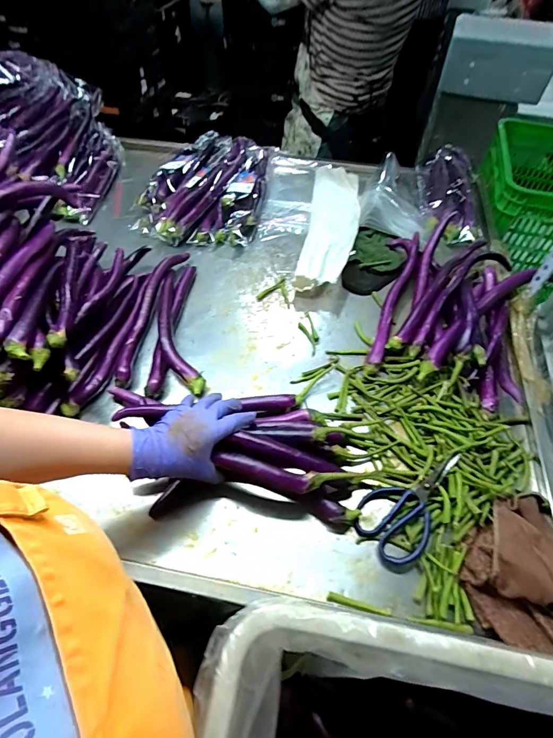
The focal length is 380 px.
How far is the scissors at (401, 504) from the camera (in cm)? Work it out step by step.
Edge pixels: (448, 458), (406, 568)
True size across the line of sight ≈ 16.3 cm
Size in pixels = √((448 − 406)² + (568 − 458)²) = 118 px
Depth = focal length × true size / size in pixels = 380 × 16.3 / 118 = 52.5 cm
